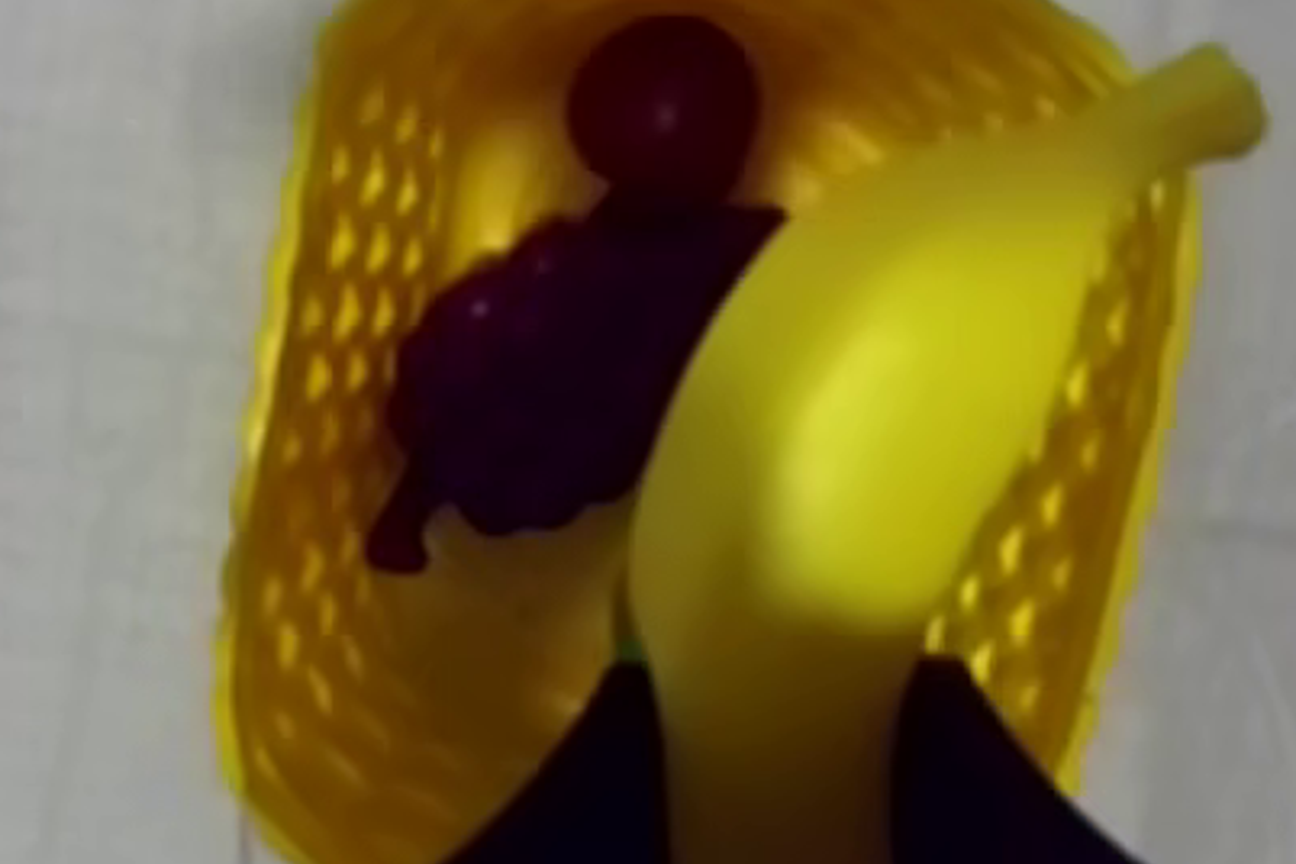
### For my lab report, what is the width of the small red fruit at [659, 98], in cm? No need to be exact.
4 centimeters, roughly.

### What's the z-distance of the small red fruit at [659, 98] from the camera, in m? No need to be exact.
About 0.27 meters from the camera.

